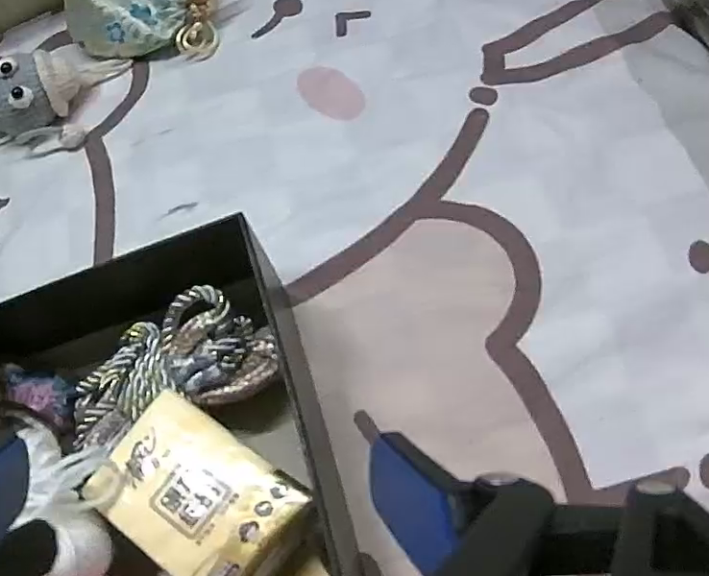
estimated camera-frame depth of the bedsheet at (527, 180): 330 millimeters
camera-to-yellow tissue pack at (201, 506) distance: 232 millimeters
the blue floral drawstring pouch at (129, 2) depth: 400 millimeters
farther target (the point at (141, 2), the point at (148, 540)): the point at (141, 2)
